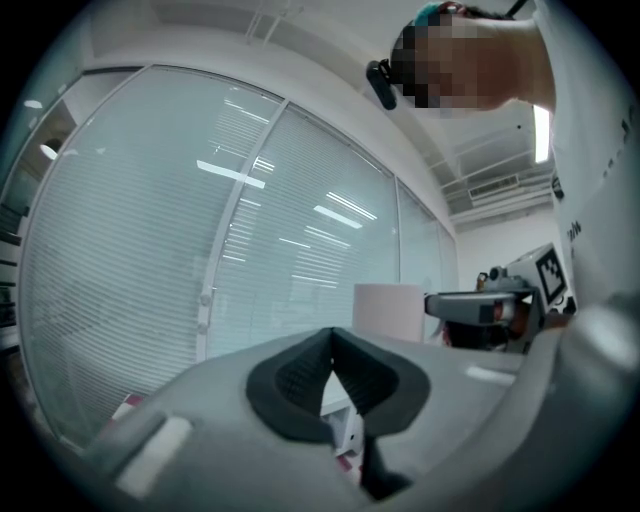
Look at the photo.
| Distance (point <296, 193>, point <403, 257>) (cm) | 96 |
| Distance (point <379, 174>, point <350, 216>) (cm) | 65 |
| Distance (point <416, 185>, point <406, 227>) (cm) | 82 |
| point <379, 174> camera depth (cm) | 117 |
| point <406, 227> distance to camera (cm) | 126 |
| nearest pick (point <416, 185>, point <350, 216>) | point <350, 216> |
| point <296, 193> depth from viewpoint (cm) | 70 |
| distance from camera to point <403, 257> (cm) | 115 |
